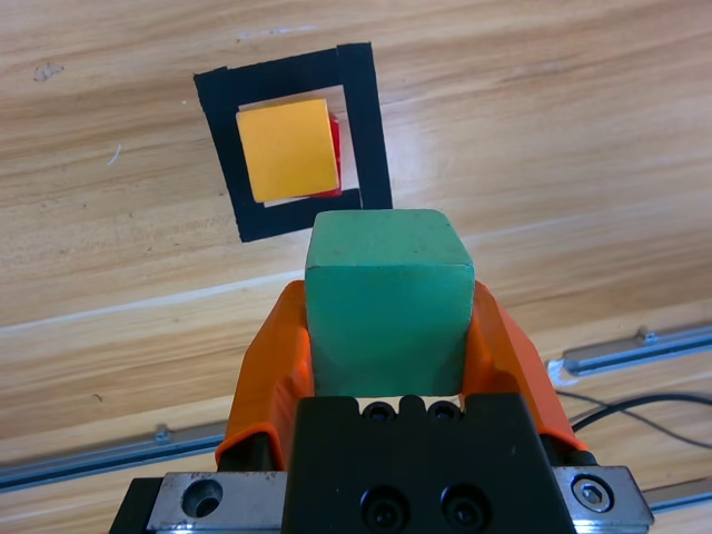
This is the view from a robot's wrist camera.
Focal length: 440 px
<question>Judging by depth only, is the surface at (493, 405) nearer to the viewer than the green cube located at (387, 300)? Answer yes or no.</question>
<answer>yes</answer>
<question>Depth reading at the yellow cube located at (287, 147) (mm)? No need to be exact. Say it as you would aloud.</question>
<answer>one hundred eighty-seven millimetres</answer>
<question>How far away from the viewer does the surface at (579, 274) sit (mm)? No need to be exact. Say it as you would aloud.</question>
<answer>three hundred twenty-one millimetres</answer>
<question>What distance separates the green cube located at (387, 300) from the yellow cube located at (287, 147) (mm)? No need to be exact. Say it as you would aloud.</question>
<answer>one hundred six millimetres</answer>
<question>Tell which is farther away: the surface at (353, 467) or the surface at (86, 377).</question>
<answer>the surface at (86, 377)</answer>
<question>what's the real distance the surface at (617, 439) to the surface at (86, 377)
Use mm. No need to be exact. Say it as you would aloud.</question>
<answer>four hundred fifty millimetres</answer>
